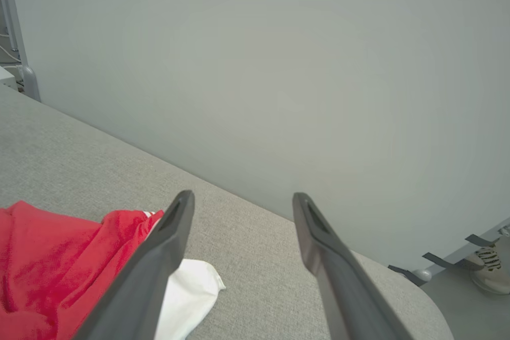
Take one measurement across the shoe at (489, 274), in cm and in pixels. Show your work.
True span ≈ 11.8 cm
Endpoints: (475, 283), (502, 267)
Span in pixels = sqrt((502 - 475)^2 + (283 - 267)^2) = 31 px
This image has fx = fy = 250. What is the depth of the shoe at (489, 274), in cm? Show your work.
Depth = focal length * true span / span in pixels = 250 * 11.8 / 31 = 95.2 cm
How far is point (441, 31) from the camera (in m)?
0.33
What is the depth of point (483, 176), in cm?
41.1
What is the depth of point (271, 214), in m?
0.40
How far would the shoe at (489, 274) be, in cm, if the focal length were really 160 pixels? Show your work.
Depth = focal length * true span / span in pixels = 160 * 11.8 / 31 = 60.9 cm
